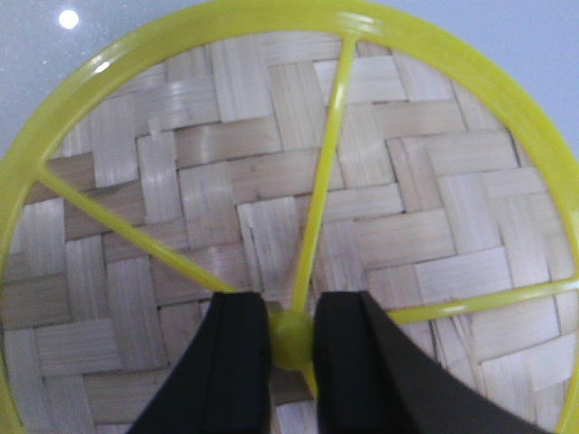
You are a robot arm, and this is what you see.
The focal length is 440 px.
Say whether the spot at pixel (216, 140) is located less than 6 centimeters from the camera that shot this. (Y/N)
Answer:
N.
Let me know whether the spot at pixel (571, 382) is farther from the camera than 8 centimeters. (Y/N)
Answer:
Y.
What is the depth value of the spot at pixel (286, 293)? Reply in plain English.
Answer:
Looks like 13.2 centimeters.
